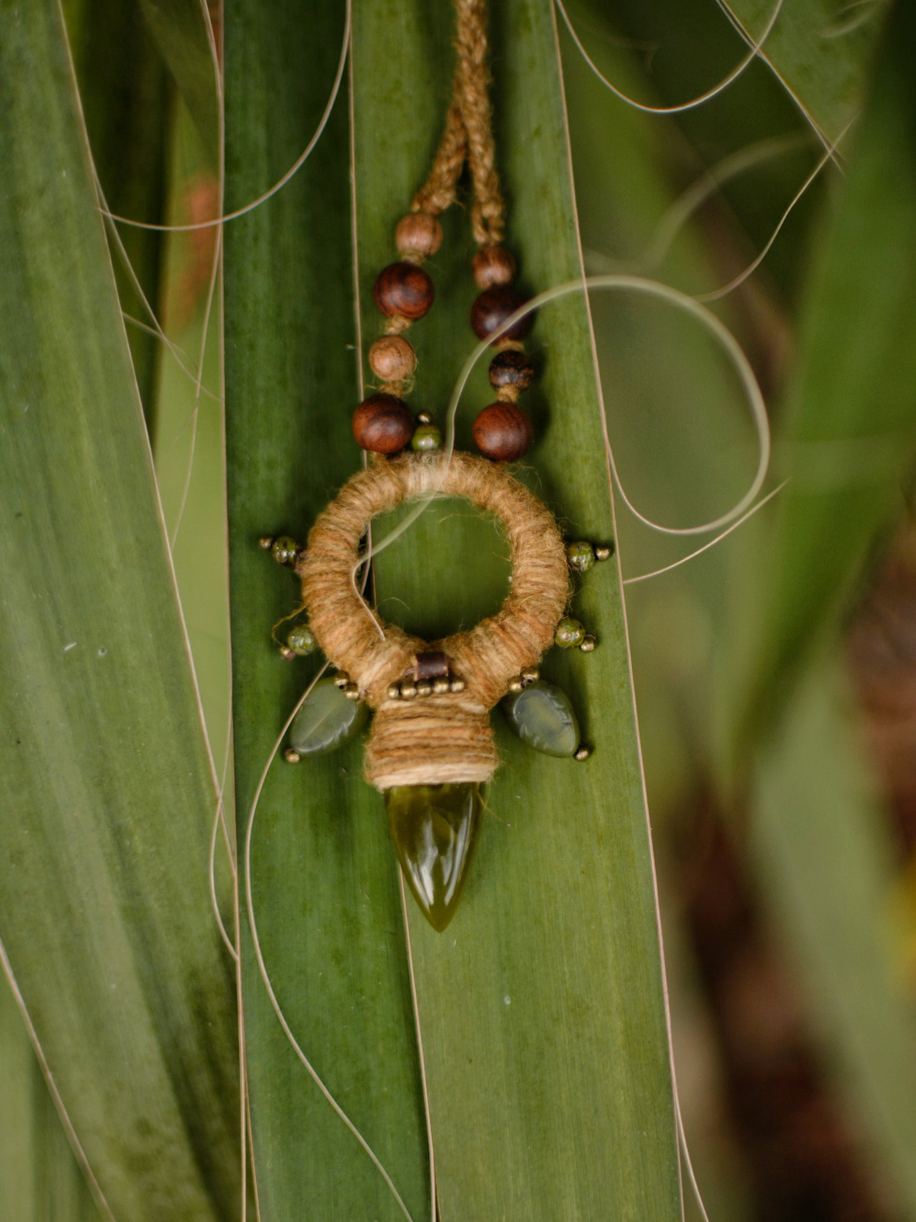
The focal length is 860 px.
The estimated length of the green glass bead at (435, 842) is 19 millimetres.
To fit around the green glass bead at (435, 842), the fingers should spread 11 millimetres.
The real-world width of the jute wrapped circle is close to 34 millimetres.
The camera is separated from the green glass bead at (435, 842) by 113 millimetres.
